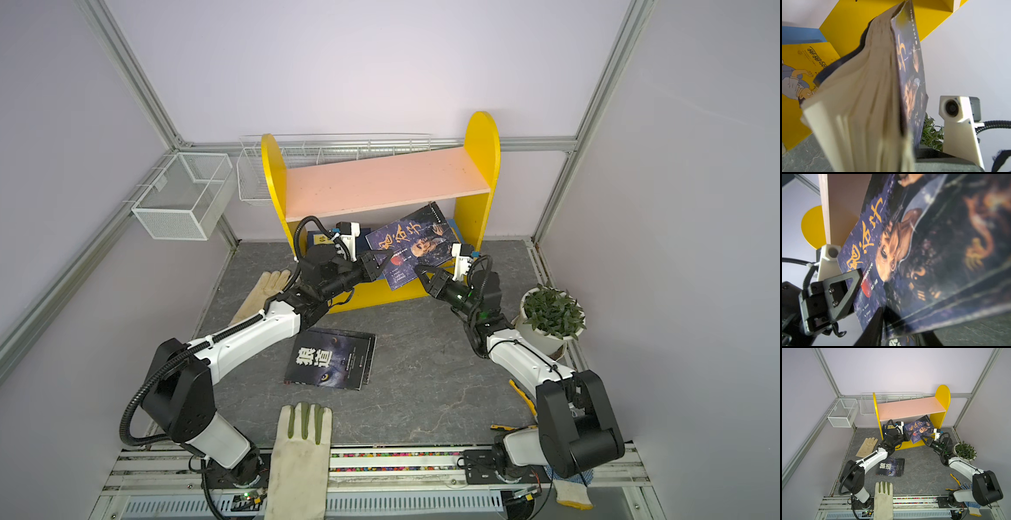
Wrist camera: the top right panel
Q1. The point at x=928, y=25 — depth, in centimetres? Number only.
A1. 31.8

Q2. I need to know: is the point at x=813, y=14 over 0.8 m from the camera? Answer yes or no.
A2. no

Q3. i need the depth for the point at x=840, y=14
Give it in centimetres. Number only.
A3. 36.7

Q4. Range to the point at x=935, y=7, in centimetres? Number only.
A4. 30.7

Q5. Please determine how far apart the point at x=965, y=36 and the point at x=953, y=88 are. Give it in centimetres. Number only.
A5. 18.1

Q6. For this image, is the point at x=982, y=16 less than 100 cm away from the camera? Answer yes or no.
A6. yes

